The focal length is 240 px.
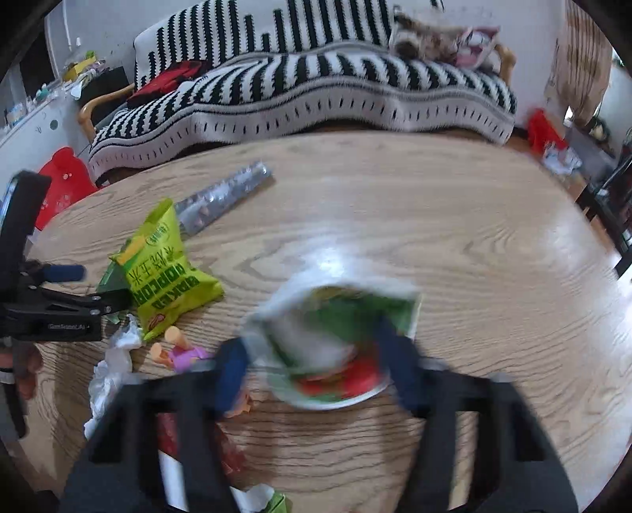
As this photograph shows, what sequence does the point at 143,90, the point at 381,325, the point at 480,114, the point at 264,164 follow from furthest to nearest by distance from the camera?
1. the point at 143,90
2. the point at 480,114
3. the point at 264,164
4. the point at 381,325

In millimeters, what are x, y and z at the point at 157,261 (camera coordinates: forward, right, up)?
(139, -108, -1)

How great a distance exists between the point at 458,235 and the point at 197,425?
21.4cm

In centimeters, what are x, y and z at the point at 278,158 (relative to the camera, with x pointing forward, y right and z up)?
(26.9, -4.6, 12.1)

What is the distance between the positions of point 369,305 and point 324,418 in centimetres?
7.3

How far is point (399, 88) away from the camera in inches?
20.15

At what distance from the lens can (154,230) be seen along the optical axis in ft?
0.476

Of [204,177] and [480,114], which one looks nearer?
[204,177]

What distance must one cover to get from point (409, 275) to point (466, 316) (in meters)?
0.052

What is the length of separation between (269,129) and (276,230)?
0.545m

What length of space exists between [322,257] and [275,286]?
40 millimetres

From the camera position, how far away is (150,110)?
0.551m

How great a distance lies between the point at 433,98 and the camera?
1.705 ft

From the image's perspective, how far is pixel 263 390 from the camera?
12.8cm

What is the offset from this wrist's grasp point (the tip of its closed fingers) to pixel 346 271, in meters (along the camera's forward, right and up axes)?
(0.042, 0.020, 0.028)

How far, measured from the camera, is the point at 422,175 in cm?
23.1

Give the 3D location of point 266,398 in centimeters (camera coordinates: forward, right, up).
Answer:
(12.5, -3.0, -8.2)

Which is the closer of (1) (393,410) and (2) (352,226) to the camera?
(1) (393,410)

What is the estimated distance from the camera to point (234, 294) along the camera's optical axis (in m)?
0.169

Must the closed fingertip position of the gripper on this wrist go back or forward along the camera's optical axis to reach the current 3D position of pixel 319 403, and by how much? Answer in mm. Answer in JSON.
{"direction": "back", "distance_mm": 24}

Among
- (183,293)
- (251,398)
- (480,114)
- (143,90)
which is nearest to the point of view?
(251,398)

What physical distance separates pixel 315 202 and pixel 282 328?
5.53 inches

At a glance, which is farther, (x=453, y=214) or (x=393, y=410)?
(x=453, y=214)

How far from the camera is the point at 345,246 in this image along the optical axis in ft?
0.607

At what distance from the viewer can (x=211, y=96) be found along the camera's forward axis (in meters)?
0.535

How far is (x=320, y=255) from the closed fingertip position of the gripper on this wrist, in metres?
0.065

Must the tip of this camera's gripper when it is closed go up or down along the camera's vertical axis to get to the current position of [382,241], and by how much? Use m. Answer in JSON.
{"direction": "up", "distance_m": 0.051}
